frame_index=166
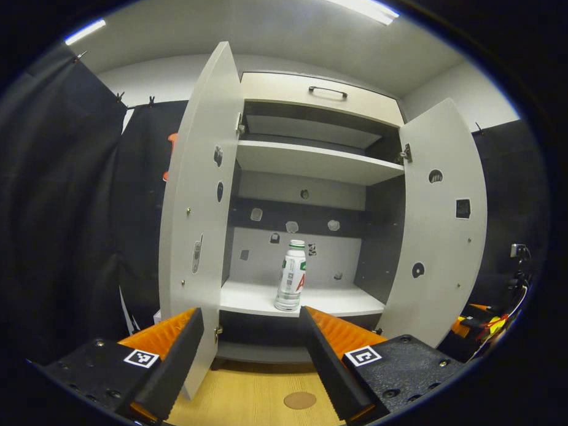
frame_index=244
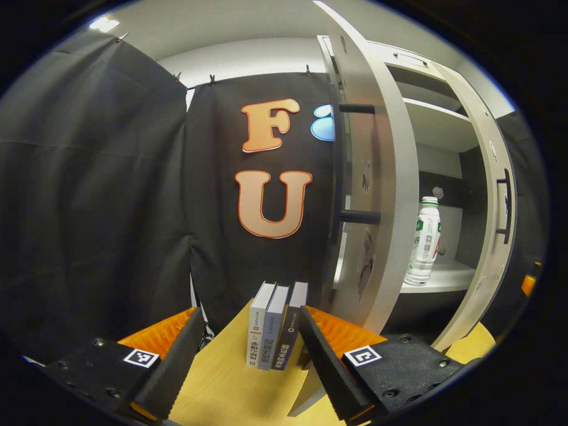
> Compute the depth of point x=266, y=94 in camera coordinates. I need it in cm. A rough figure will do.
83 cm
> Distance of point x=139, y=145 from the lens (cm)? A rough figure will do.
55 cm
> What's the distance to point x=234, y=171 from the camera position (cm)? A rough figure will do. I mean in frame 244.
86 cm
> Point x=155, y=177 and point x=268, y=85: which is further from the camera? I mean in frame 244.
Point x=268, y=85
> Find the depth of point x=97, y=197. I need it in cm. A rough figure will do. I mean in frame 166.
59 cm
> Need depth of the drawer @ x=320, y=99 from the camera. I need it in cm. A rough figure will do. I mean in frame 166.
47 cm
